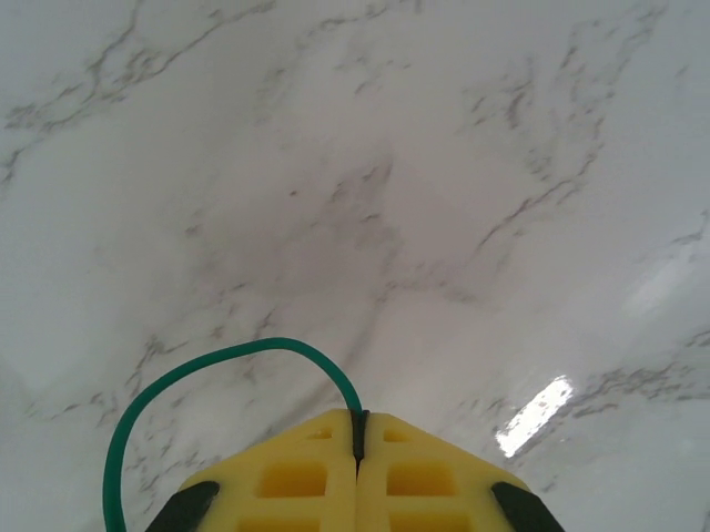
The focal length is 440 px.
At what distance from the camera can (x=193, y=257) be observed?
0.126m

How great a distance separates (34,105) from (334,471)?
5.23 inches

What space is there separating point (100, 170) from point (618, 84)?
14.9 cm

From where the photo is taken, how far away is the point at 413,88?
4.81 inches

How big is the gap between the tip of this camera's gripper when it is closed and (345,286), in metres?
0.044

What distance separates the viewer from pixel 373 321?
12.5 cm

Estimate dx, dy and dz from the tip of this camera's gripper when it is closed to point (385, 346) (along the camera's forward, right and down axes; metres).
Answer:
(0.032, 0.008, -0.014)

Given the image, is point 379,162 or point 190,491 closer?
point 190,491

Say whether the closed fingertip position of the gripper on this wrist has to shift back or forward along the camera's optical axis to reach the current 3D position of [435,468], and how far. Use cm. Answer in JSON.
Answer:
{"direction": "back", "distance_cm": 2.2}

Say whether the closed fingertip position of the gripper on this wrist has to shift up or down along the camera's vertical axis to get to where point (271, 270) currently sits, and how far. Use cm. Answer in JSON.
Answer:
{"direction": "up", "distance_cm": 3.5}

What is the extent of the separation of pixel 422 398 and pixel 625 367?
58 mm

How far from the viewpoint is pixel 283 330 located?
126 mm

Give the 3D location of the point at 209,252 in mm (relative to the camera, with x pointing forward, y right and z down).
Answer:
(126, -42, -5)

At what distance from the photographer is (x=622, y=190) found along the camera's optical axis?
0.121 metres

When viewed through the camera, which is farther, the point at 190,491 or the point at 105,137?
the point at 105,137

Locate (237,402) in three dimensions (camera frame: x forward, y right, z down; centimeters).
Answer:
(12.7, -3.4, 3.9)

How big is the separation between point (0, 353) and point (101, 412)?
35 millimetres

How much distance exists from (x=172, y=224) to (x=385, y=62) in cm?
7.6

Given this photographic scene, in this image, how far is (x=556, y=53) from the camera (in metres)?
0.121

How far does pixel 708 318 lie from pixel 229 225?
13.8cm

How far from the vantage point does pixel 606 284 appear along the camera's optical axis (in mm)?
122

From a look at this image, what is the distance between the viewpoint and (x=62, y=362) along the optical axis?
0.128 meters

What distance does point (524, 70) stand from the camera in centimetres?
12.1

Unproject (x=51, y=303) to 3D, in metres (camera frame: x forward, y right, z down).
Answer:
(0.128, -0.089, 0.010)
